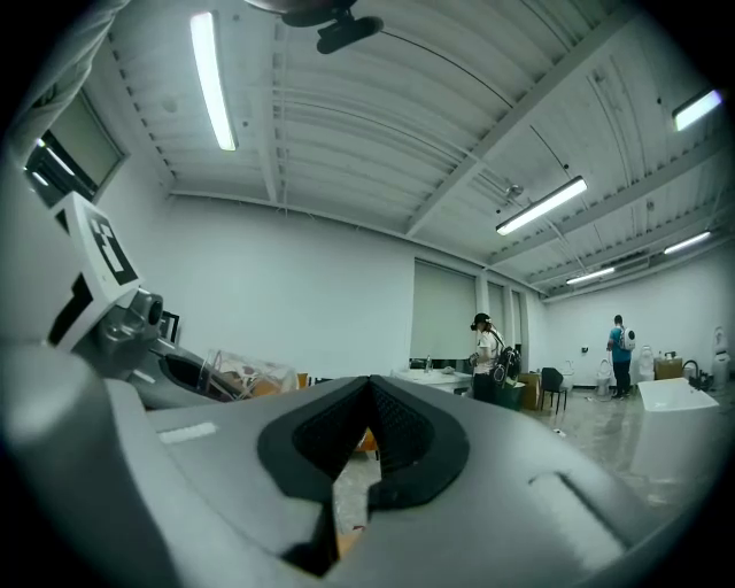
Give me the depth of the spot at (260,279). In m, please. Return JSON.
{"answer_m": 1.87}
Give me the depth of the spot at (410,366). In m, please. Return JSON.
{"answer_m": 2.34}
Give me the depth of the spot at (394,286). In m, please. Return JSON.
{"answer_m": 2.39}
Give me the depth of the spot at (301,300). In m, please. Return JSON.
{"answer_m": 1.97}
Give me the depth of the spot at (356,273). In m, please. Return JSON.
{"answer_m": 2.27}
